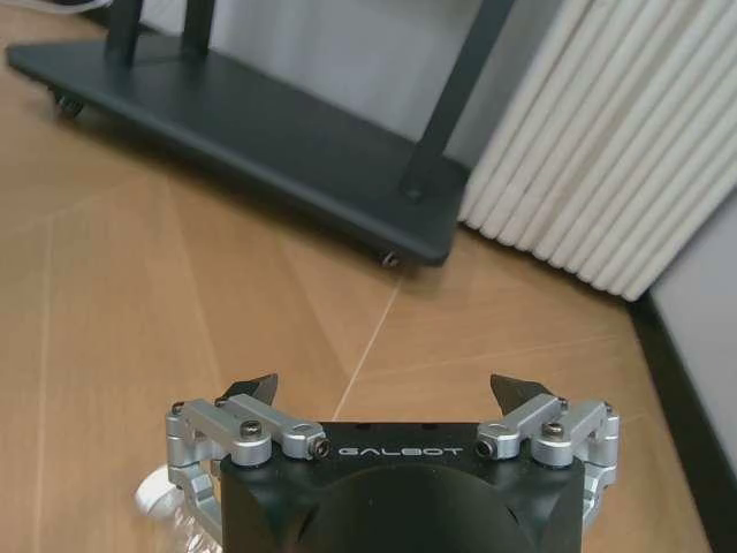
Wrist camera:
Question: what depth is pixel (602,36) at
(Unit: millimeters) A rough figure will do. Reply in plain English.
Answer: From the viewpoint of this photo, pixel (602,36) is 518 millimetres away.

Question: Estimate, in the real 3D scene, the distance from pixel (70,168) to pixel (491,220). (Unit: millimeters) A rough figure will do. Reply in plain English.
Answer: Going straight from pixel (70,168) to pixel (491,220) covers 637 millimetres.

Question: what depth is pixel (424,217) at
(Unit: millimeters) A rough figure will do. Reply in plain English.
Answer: The range from the camera to pixel (424,217) is 607 millimetres.

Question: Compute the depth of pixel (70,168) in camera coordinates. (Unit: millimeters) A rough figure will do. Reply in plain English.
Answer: The distance between the lens and pixel (70,168) is 547 millimetres.

